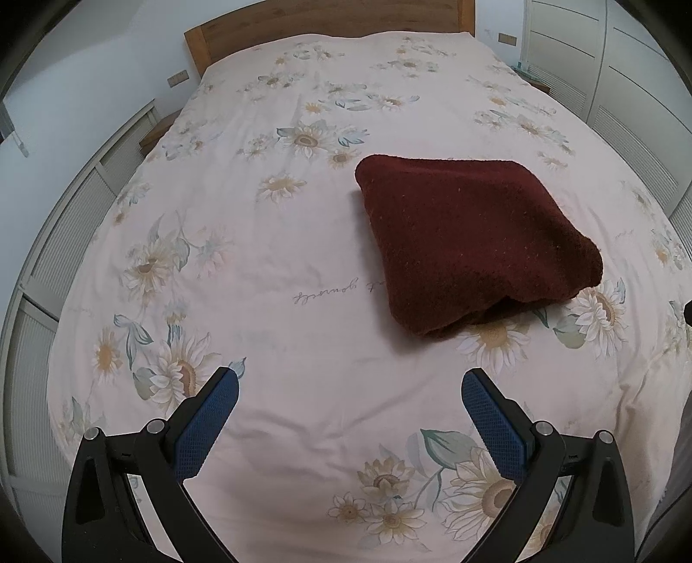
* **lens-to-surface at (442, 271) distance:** 0.217 metres.
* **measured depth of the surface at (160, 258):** 0.355 metres.
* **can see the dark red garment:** Yes.
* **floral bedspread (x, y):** (268, 260)
